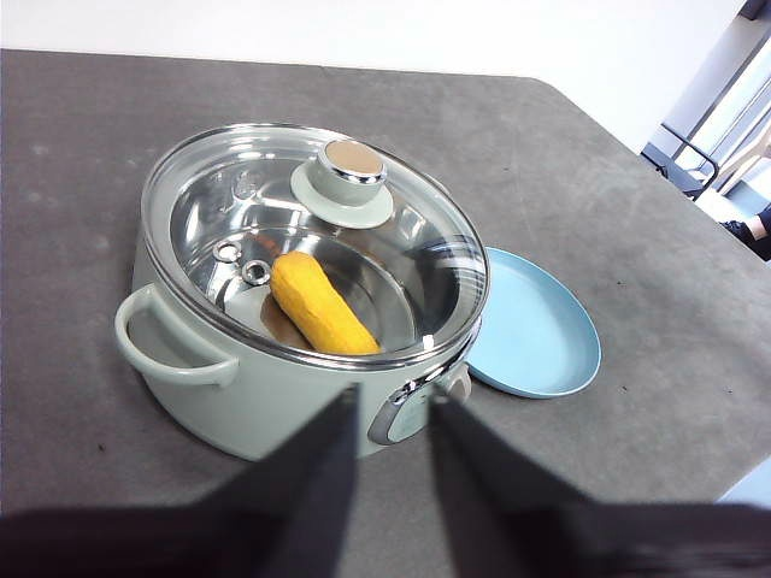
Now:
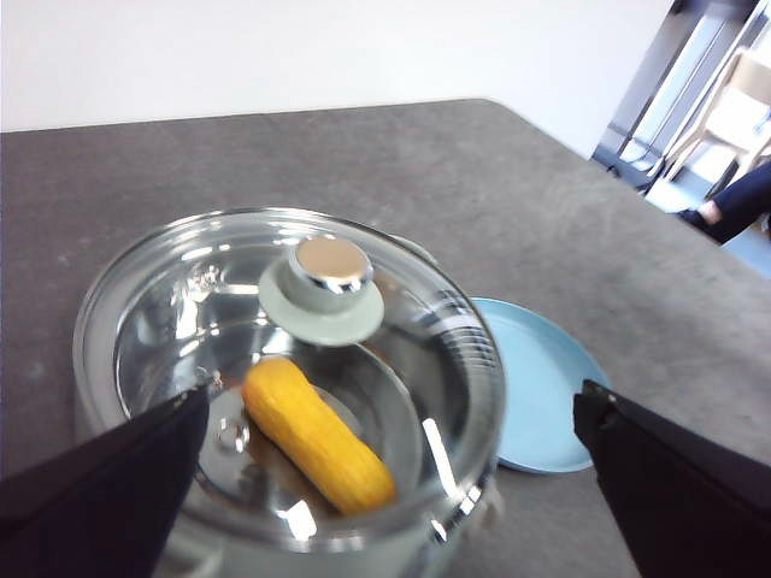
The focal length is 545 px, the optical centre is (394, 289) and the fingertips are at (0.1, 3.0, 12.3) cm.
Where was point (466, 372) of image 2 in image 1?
[457, 279]
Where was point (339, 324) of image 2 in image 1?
[354, 213]
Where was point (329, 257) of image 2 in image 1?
[352, 156]
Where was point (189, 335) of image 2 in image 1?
[234, 228]
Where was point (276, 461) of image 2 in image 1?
[289, 333]
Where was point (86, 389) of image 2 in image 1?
[149, 232]
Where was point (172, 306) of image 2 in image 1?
[222, 197]
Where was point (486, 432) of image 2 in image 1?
[464, 322]
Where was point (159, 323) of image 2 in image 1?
[210, 209]
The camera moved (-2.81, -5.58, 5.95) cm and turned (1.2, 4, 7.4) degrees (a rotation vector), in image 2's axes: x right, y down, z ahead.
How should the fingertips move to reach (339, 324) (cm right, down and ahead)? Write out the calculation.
Same point in image 1: (354, 213)
Lens distortion: small
Corrected for the turn = (354, 213) rotated by (-1.2, -4, -7.4) degrees = (307, 232)
Shift in y = 232 − 324 = -92 px
Pixels from centre = 232 − 289 = -57 px
Depth = (focal length × move down − pixels from centre × move ahead) ÷ shift = (545 × (-5.58) − (-57) × 5.95) ÷ (-92) = (-3041.1 − (-339.15)) ÷ (-92) = -2701.95 ÷ (-92) = 29.4 cm
Right of the camera = (x − centre x) × depth ÷ focal length = (339 − 394) × 29.4 ÷ 545 = -3.0 cm
Down from the camera = (y − centre y) × depth ÷ focal length = (324 − 289) × 29.4 ÷ 545 = 1.9 cm
From the fingertips = (right, down, depth) − fingertips = (-3.0, 1.9, 29.4) − (0.1, 3.0, 12.3) = (-3.1, -1.1, 17.1) cm
Between the fingers? no
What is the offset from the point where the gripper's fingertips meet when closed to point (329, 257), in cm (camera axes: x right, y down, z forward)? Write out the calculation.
Same point in image 1: (352, 156)
Lens distortion: small
Corrected for the turn = (352, 156) rotated by (-1.2, -4, -7.4) degrees = (298, 176)
Shift in y = 176 − 257 = -81 px
Pixels from centre = 176 − 289 = -113 px
Depth = (focal length × move down − pixels from centre × move ahead) ÷ shift = (545 × (-5.58) − (-113) × 5.95) ÷ (-81) = (-3041.1 − (-672.35)) ÷ (-81) = -2368.75 ÷ (-81) = 29.2 cm
Right of the camera = (x − centre x) × depth ÷ focal length = (329 − 394) × 29.2 ÷ 545 = -3.5 cm
Down from the camera = (y − centre y) × depth ÷ focal length = (257 − 289) × 29.2 ÷ 545 = -1.7 cm
From the fingertips = (right, down, depth) − fingertips = (-3.5, -1.7, 29.2) − (0.1, 3.0, 12.3) = (-3.6, -4.7, 16.9) cm
Between the fingers? no
